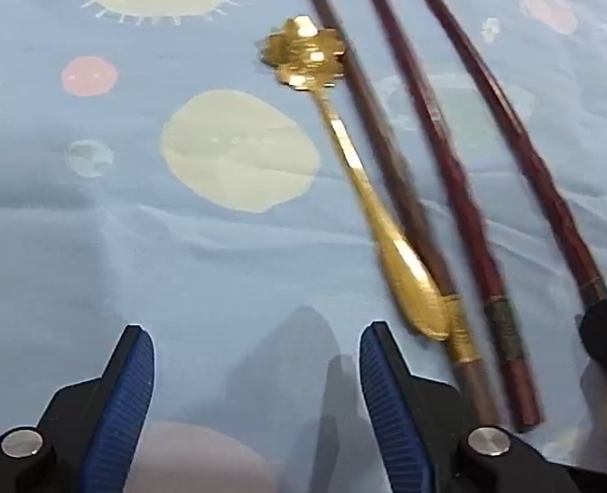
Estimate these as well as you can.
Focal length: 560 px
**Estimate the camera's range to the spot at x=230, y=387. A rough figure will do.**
5 inches

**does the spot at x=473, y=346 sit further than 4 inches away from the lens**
Yep

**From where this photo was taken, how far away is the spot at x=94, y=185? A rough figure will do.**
6 inches

